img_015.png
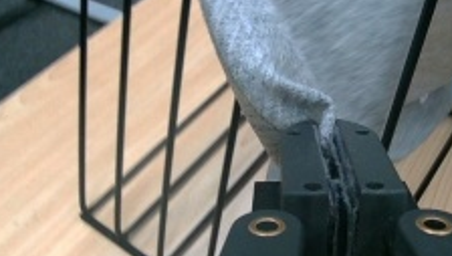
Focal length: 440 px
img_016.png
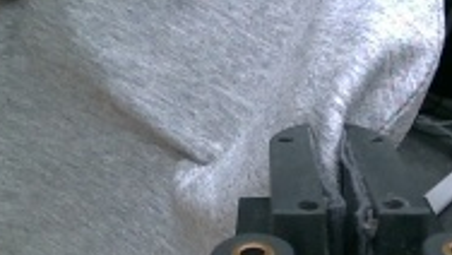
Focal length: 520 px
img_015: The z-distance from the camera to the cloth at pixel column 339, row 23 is 16.5 cm.
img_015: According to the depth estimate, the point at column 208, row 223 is 25.5 cm from the camera.
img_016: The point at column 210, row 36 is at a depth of 18.5 cm.
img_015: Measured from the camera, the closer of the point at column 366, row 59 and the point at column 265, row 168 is the point at column 366, row 59.
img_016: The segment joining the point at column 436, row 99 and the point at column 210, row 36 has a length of 201.0 cm.
